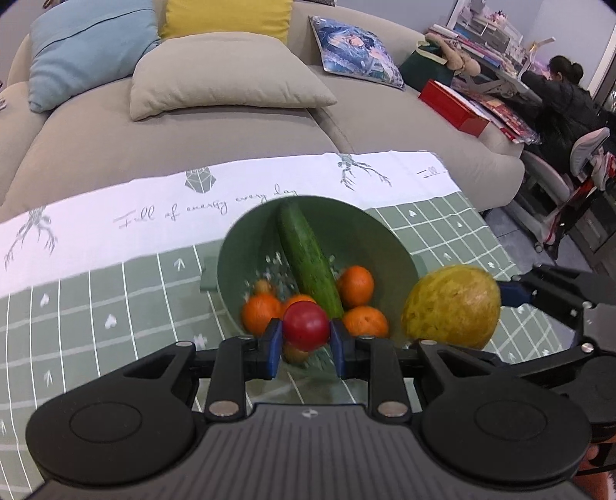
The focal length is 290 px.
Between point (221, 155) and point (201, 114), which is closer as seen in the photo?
point (221, 155)

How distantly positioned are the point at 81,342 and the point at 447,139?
99.1 centimetres

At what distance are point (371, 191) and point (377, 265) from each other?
0.666 feet

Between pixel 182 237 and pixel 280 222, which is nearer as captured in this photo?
pixel 280 222

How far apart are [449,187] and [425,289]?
504 mm

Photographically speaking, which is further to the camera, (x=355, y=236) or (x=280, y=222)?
(x=355, y=236)

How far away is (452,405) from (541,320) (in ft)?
1.779

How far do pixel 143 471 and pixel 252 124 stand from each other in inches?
23.46

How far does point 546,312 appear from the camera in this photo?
0.143 meters

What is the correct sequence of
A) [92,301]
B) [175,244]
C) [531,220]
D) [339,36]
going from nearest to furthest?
[92,301]
[175,244]
[339,36]
[531,220]

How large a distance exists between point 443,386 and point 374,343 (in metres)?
0.038

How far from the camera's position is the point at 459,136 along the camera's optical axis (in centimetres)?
82.4

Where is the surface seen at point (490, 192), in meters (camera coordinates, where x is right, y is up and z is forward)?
(0.719, 0.259, 0.959)

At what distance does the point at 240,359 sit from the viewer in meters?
0.088

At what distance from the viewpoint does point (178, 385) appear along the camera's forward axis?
7.1 centimetres

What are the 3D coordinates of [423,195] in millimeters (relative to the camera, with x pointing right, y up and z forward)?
(224, 122, 527)

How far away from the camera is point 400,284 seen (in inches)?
11.79

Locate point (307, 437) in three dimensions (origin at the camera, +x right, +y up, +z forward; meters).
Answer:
(-0.001, -0.038, 0.052)

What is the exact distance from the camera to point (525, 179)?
1687mm

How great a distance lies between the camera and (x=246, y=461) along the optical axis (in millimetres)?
44

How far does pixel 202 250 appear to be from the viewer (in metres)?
0.338

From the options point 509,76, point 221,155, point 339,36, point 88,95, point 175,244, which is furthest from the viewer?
point 509,76

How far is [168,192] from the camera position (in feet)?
1.253
